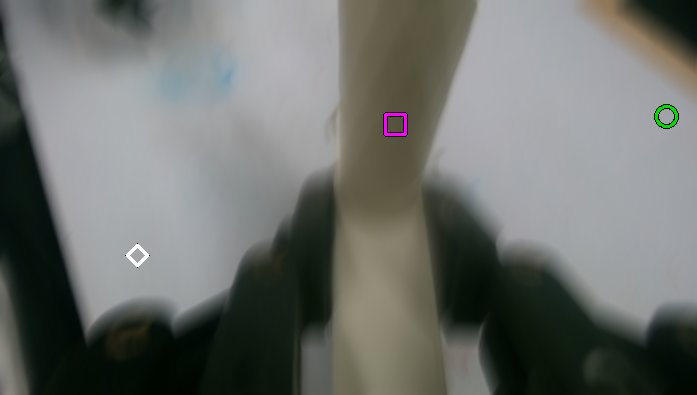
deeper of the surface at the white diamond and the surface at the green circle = surface at the green circle
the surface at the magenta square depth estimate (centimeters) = 7.1
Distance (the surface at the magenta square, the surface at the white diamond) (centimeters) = 17.5
